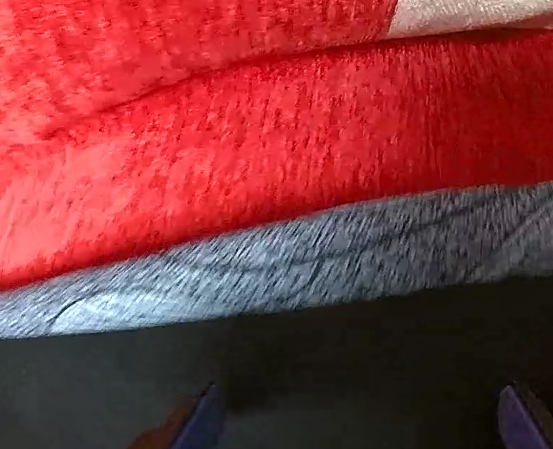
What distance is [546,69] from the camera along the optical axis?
14.4 cm

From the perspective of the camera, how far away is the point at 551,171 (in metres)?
0.136

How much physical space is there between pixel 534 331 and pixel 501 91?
0.091 metres

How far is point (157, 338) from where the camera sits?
15.2 centimetres

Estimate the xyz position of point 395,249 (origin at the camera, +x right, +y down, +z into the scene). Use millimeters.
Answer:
(39, 8, 140)

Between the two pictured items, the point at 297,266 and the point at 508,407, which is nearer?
the point at 508,407

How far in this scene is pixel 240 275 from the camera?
15.1cm

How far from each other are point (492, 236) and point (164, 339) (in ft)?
0.389

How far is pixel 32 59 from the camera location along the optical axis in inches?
4.57

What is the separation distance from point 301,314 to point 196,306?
3.8 centimetres

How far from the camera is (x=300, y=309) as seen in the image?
0.142 m

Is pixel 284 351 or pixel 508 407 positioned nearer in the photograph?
pixel 508 407

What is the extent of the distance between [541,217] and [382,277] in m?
0.059

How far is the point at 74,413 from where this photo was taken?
0.148 metres

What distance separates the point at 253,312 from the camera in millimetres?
146

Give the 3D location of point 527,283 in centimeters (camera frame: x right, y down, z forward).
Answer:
(7.9, 1.8, 12.4)

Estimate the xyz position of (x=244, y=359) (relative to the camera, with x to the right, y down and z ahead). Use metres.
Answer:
(-0.011, 0.043, 0.139)

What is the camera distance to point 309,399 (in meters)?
0.127

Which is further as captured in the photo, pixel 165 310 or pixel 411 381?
pixel 165 310

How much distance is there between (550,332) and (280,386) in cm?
8.7

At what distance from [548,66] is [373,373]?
0.445ft
